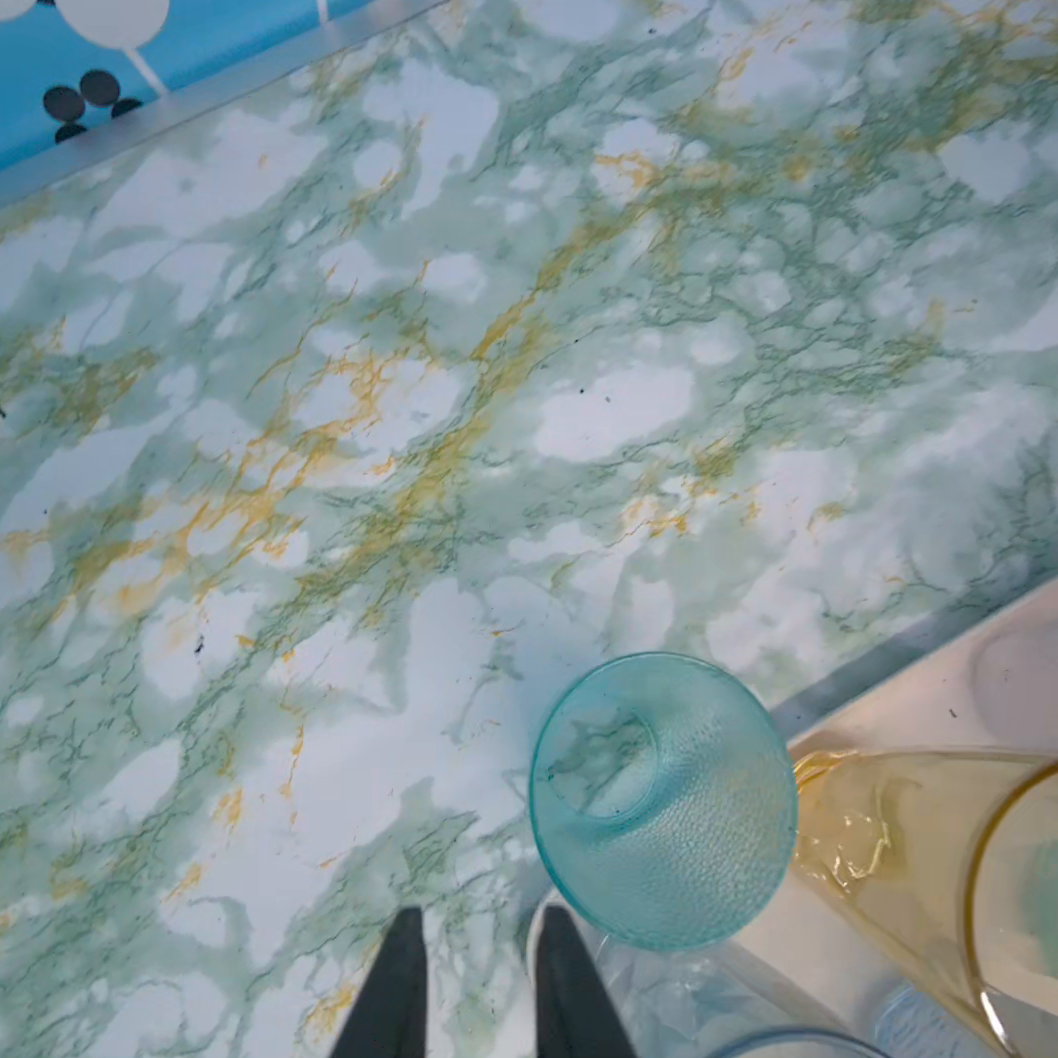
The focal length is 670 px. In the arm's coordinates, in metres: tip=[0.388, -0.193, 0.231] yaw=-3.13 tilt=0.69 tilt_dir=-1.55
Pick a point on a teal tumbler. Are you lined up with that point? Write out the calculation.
Teal tumbler: at (632, 839)
Going straight down, the gripper lands at: (474, 788)
Offset right in the picture ≈ 0.046 m
Offset up in the picture ≈ -0.004 m
Picture right, in the arm's axes = (cos(yaw), sin(yaw)) = (cos(-3.13), sin(-3.13)) = (-1.000, -0.012)
Picture up, in the arm's axes = (-sin(yaw), cos(yaw)) = (0.012, -1.000)
Move = offset right · picture right + offset up · picture up = 0.046 · (-1.000, -0.012) + (-0.004) · (0.012, -1.000) = (-0.046, 0.003) m
New position = tip + move = (0.388, -0.193) + (-0.046, 0.003) = (0.342, -0.190) m
Length of the move = √((-0.046)² + 0.003²) = 0.046 m
Lined up (within 0.02 m)? 0.046 ≥ 0.02, so no
